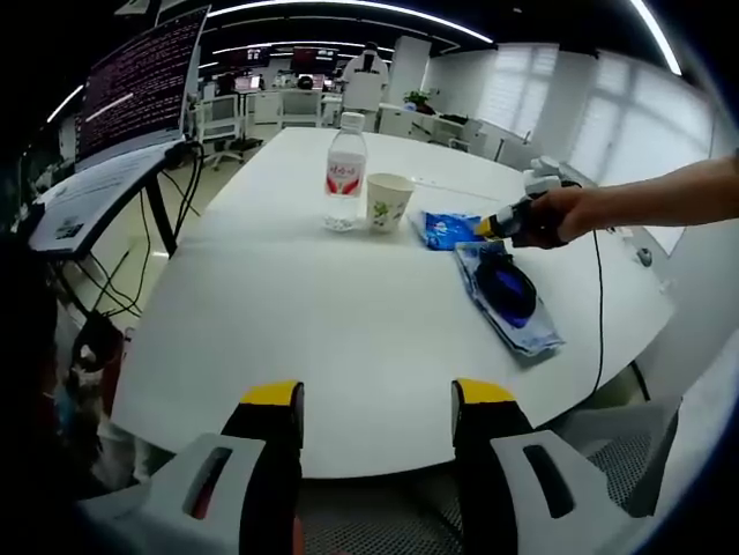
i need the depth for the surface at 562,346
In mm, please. About 280 mm.
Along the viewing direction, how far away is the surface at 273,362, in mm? About 208 mm.
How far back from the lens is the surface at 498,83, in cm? About 278.0 cm.
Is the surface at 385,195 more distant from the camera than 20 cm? Yep.
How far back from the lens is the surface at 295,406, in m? About 0.085 m.
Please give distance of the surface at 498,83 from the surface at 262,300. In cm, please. About 466.3 cm.
